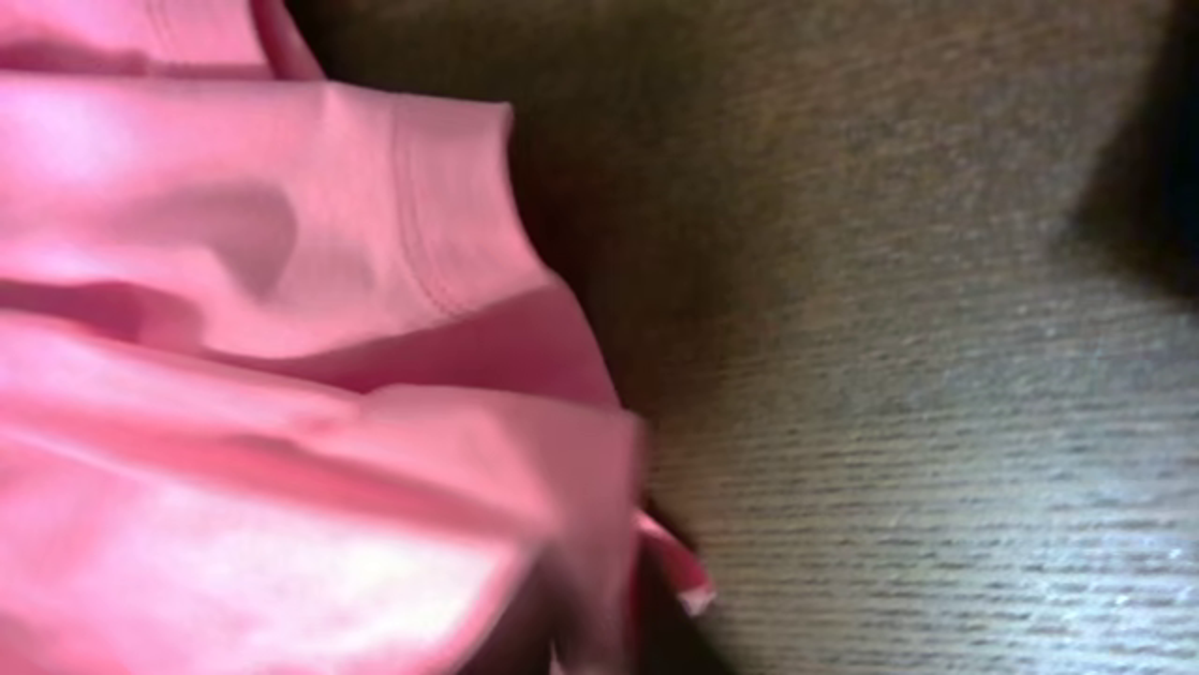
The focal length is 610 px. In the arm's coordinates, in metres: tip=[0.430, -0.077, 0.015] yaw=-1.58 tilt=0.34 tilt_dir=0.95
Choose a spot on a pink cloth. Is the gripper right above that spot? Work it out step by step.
Pink cloth: at (323, 439)
Where the gripper would land: (627, 490)
Gap right in the picture ≈ -0.056 m
Gap up in the picture ≈ 0.009 m
Picture right, in the arm's axes = (cos(yaw), sin(yaw)) = (cos(-1.58), sin(-1.58)) = (-0.009, -1.000)
Picture up, in the arm's axes = (-sin(yaw), cos(yaw)) = (1.000, -0.009)
Move = gap right × picture right + gap up × picture up = -0.056 × (-0.009, -1.000) + 0.009 × (1.000, -0.009) = (0.010, 0.056) m
Goal = tip + move = (0.430, -0.077) + (0.010, 0.056) = (0.440, -0.021) m
Length of the move = √(0.010² + 0.056²) = 0.057 m
Lined up (within 0.02 m)? 0.057 ≥ 0.02, so no
